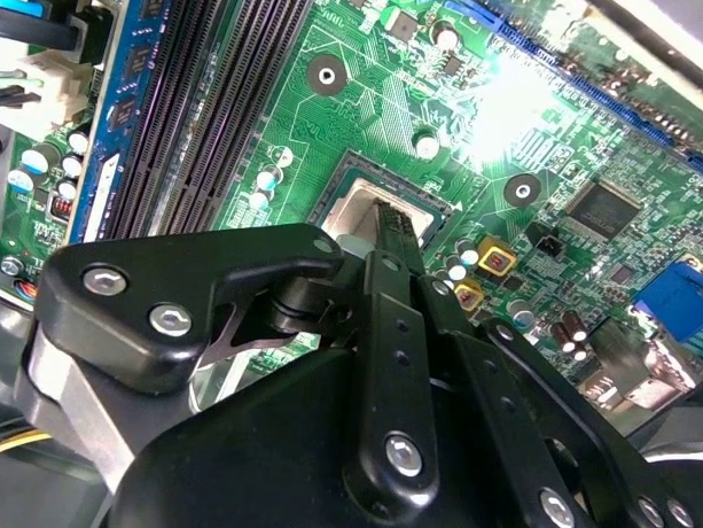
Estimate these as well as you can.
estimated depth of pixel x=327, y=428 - 6.9cm.
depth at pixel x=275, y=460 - 6.1cm.
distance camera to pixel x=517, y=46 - 12.7cm.
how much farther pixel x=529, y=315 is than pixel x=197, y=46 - 4.5cm.
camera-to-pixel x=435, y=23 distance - 12.8cm.
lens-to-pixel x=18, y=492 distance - 21.6cm.
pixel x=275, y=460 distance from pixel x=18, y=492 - 23.1cm.
